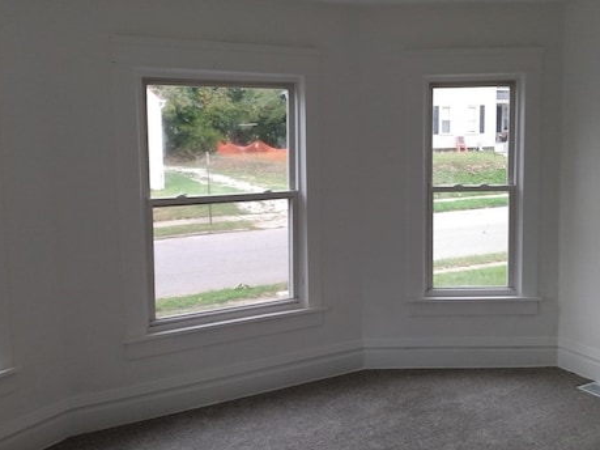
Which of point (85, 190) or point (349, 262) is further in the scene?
point (349, 262)

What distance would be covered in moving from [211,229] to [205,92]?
801 mm

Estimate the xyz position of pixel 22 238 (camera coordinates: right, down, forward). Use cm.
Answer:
(-135, 6, 304)

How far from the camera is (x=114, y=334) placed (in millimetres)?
3368

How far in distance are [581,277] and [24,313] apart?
3.22m

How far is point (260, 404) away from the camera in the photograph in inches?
142

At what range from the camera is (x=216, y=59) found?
339cm

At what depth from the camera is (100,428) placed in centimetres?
336

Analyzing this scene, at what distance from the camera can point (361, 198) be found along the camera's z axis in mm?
3900

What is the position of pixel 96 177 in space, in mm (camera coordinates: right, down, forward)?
(-1064, -252, 3225)

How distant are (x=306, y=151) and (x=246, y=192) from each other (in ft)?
1.46

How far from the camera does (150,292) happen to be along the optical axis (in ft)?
11.4

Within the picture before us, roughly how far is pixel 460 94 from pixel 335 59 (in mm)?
857

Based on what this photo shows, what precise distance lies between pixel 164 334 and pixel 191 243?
0.53 metres

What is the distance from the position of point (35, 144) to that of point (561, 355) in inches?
134

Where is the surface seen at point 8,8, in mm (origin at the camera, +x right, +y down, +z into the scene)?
(-1373, -1022, 2893)

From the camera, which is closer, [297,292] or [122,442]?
[122,442]

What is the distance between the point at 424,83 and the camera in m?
3.80

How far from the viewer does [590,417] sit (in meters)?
3.27

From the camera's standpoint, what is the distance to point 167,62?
3297mm
